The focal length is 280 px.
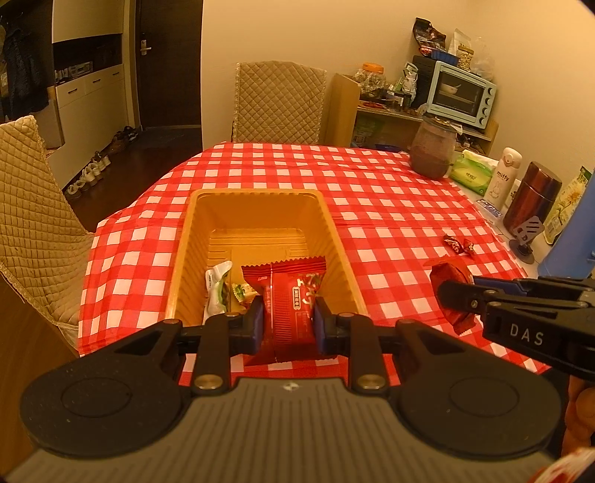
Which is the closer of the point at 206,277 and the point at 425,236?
the point at 206,277

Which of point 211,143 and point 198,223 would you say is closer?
point 198,223

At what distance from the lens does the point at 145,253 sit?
402 mm

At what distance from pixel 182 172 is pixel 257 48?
1042 millimetres

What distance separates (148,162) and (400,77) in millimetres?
2162

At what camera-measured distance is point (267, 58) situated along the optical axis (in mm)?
1264

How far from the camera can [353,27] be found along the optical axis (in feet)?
3.829

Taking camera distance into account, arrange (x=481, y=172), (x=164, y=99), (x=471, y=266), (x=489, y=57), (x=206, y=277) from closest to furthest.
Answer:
(x=206, y=277), (x=471, y=266), (x=481, y=172), (x=489, y=57), (x=164, y=99)

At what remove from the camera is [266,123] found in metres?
1.273

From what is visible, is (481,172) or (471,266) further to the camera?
(481,172)

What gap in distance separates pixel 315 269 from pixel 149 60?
3.411m

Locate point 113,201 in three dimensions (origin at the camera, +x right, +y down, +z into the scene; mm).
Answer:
(-1306, -244, 1757)

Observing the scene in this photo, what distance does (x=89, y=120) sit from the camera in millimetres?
1879

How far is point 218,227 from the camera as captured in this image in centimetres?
46.2

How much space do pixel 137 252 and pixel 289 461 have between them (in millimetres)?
440

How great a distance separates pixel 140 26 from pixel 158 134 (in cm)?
138.4

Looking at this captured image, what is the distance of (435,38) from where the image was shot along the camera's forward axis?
113.8cm

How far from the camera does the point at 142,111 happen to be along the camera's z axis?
278.2 cm

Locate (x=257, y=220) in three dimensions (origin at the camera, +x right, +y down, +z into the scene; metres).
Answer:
(-0.053, -0.023, 0.469)

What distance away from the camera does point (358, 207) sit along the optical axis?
0.561 m

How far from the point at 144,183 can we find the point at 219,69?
1148 mm

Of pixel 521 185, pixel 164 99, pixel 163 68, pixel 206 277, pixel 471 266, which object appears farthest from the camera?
pixel 164 99

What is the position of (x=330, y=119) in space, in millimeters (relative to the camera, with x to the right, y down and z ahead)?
(234, -658, 1476)
